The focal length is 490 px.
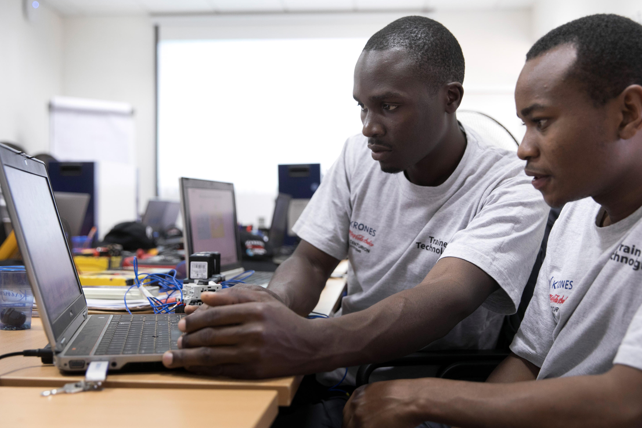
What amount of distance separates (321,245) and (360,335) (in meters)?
0.59

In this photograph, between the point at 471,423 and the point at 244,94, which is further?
the point at 244,94

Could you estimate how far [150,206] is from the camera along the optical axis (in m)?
3.75

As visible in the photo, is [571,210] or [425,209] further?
[425,209]

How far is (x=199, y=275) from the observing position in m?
1.30

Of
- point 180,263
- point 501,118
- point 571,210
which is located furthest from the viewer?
point 501,118

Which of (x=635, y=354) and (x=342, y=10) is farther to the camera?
(x=342, y=10)

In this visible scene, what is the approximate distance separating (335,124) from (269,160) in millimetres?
820

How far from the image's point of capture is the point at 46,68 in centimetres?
525

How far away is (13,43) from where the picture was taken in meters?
4.69

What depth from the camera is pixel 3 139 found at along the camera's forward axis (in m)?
4.52

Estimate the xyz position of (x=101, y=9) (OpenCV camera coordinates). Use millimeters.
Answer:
(-2379, -2214, 5320)

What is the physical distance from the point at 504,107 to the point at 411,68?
169 inches

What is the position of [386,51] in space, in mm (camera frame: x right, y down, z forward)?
(160, -397, 1189)

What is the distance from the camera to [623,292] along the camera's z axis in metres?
0.76

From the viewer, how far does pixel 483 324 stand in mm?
1207

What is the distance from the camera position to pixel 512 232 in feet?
3.34

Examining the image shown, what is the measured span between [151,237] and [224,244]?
1.19 m

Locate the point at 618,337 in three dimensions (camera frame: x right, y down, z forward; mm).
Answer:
(468, 194, 759)

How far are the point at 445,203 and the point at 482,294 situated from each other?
31cm

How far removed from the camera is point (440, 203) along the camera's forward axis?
121 centimetres

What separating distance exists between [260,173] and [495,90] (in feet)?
8.64

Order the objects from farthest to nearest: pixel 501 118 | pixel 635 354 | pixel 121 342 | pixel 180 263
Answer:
pixel 501 118 > pixel 180 263 > pixel 121 342 > pixel 635 354
